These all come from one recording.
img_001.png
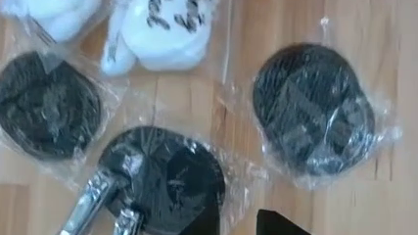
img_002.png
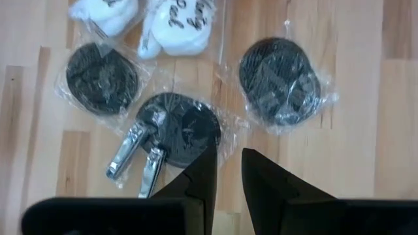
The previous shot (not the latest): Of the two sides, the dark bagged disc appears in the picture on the right.
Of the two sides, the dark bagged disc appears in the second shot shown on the right.
